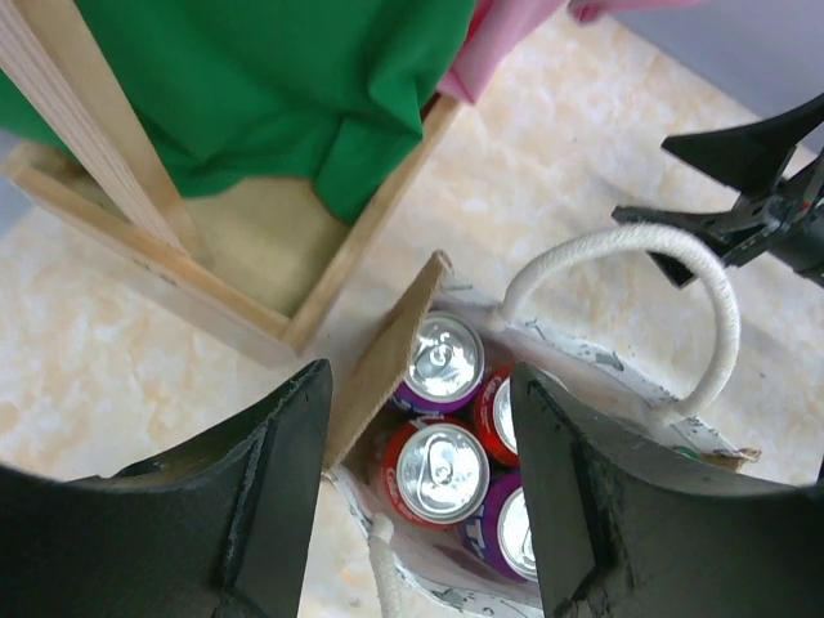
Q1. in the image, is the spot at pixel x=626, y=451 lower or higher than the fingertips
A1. Lower

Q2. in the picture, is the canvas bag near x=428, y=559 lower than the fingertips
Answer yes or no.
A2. Yes

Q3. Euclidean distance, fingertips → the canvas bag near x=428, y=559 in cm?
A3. Around 18.4 cm

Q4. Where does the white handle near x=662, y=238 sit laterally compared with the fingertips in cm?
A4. 9.2 cm to the right

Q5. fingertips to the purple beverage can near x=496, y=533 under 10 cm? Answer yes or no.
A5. No

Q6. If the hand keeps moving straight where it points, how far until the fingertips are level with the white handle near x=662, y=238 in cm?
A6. Around 6.4 cm

